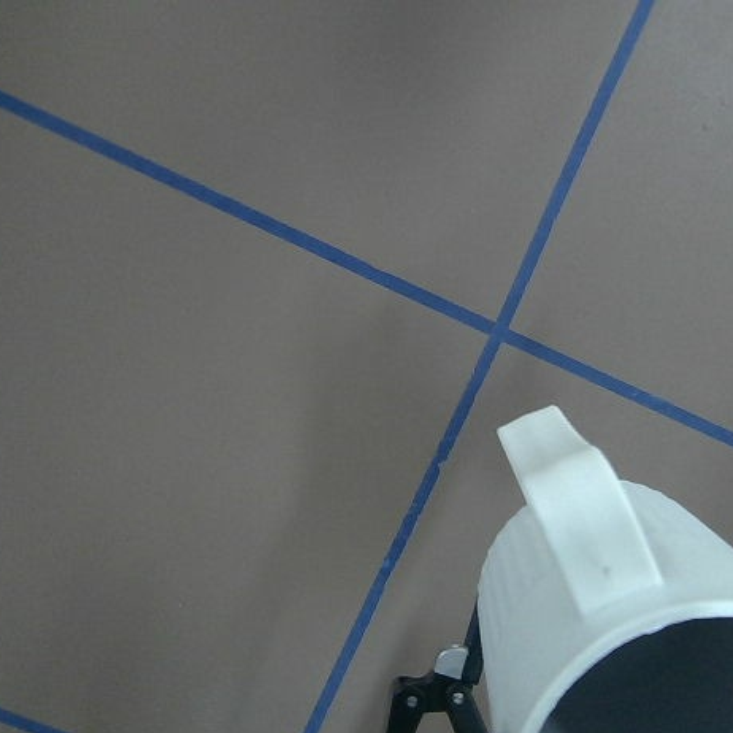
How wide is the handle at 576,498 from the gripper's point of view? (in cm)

2.0 cm

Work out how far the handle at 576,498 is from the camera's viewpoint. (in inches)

6.6 in

